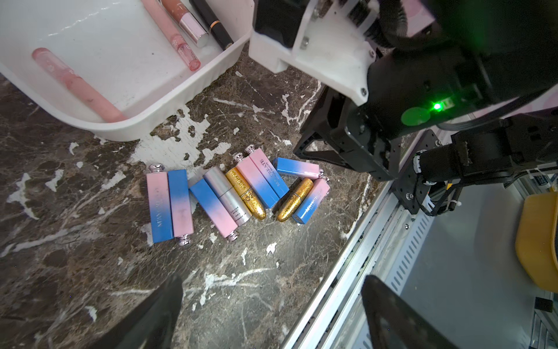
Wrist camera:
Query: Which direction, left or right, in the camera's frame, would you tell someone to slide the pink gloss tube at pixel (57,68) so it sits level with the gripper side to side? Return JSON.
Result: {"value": "right"}
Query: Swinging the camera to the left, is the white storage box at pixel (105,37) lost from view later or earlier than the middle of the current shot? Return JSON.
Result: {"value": "later"}
